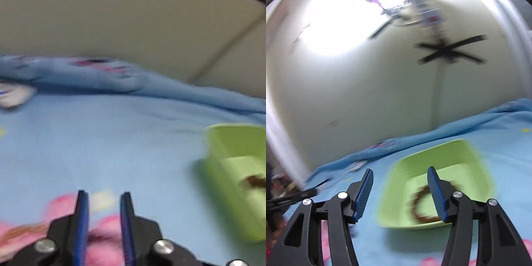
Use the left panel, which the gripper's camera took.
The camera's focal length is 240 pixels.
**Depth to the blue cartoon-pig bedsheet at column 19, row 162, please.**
Roughly 23.6 cm from the viewpoint.

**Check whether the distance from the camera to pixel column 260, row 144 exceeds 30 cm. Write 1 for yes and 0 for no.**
1

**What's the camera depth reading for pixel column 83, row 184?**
It's 24.0 cm away.

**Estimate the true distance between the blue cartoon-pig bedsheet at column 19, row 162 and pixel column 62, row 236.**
Roughly 17.8 cm in a straight line.

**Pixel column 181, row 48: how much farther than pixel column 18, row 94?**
I'd say 9.1 cm.

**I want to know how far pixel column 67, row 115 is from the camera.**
Approximately 31.5 cm.

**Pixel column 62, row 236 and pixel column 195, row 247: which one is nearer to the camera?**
Looks like pixel column 62, row 236.

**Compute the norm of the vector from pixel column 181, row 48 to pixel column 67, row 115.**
About 22.6 cm, straight-line.

